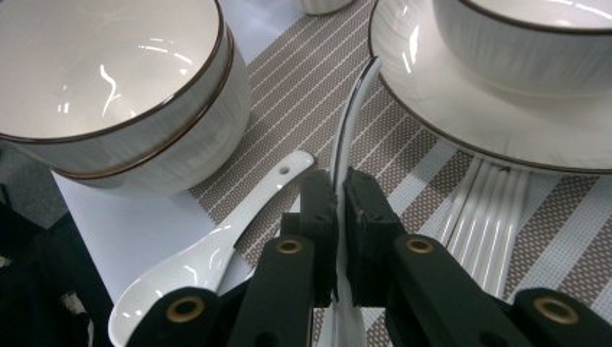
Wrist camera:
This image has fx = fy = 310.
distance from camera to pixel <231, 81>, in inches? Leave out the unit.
5.9
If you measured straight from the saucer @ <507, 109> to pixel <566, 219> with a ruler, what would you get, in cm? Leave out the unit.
6.0
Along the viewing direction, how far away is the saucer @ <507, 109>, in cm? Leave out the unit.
16.4
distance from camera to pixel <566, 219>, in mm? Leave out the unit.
141
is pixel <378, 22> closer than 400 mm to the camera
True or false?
True
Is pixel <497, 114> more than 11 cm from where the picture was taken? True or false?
True
